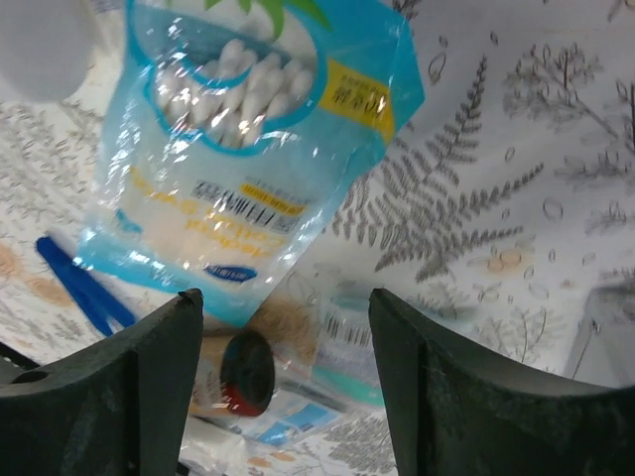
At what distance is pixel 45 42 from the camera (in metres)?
0.11

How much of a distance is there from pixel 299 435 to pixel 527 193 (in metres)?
0.26

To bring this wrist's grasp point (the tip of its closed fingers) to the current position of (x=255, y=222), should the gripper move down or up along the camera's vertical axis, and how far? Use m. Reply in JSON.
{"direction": "up", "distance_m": 0.026}

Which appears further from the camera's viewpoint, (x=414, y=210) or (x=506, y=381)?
(x=414, y=210)

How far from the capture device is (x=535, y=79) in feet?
0.42

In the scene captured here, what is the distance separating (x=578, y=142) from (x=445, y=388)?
10.4 cm

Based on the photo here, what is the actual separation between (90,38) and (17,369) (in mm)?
338

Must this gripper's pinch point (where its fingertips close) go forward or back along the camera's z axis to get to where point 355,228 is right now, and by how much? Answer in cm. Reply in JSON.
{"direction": "forward", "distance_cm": 3.1}

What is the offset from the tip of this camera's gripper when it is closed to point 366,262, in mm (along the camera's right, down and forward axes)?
(33, -9, 44)

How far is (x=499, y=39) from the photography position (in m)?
0.12

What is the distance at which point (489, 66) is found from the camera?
128mm

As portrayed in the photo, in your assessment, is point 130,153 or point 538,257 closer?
point 130,153

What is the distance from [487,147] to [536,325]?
4.02 inches

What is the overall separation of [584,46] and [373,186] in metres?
0.07

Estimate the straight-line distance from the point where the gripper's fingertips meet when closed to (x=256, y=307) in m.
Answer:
0.08

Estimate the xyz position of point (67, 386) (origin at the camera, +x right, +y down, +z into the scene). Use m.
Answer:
(-0.038, 0.023, 0.062)

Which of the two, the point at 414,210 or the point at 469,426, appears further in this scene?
the point at 414,210

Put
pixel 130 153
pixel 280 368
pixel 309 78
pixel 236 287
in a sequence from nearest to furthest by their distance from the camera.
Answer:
pixel 309 78
pixel 130 153
pixel 236 287
pixel 280 368

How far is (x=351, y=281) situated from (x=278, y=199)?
0.213ft

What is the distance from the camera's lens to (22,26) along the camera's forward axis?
10.6cm

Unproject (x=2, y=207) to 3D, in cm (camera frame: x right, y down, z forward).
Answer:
(-16.0, -1.5, 20.6)

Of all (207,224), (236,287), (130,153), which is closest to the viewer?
(130,153)

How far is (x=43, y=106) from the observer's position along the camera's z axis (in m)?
0.16

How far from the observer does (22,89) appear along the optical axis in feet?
0.36

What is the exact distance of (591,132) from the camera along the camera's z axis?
0.450 feet

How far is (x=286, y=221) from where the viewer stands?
167 millimetres

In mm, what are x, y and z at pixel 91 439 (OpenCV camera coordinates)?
(-34, 30, 62)
